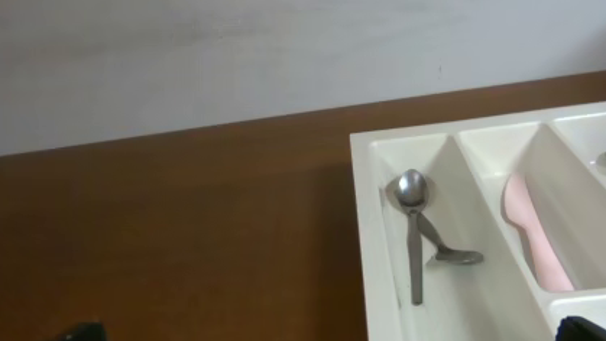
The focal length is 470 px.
how far is the spot at (190, 281) from the spot at (402, 255) in real life
[mm] A rough figure will do. Don't use digits.
Answer:
One hundred seventy-one millimetres.
what's the real distance the spot at (451, 39) to the spot at (535, 207)
[mm] A rough figure will do. Don't use digits.
Answer:
Two hundred eighty millimetres.
Is the camera more than 900 millimetres away from the spot at (190, 281)? (yes/no)
Answer:
No.
Distance between the spot at (122, 299) and the spot at (424, 19) please
[mm] A rough figure will do. Don't use digits.
Answer:
Four hundred fifty-nine millimetres.
camera distance: the spot at (451, 39) less than the spot at (535, 207)? (yes/no)
Answer:
No.
Compare the depth of the spot at (122, 299) and the spot at (424, 19). Which is farther?
Answer:
The spot at (424, 19).
